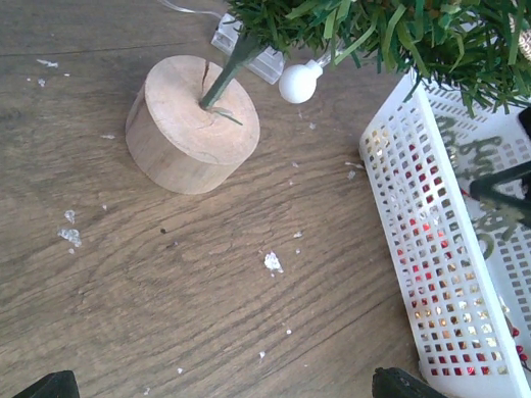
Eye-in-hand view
Prompt: Would lifting the tree straight up in the picture leave it on the right side of the image?
Response: yes

Prompt: If the arm slides the tree to the right in the image, does that move it toward or away from the white ball?
Response: away from

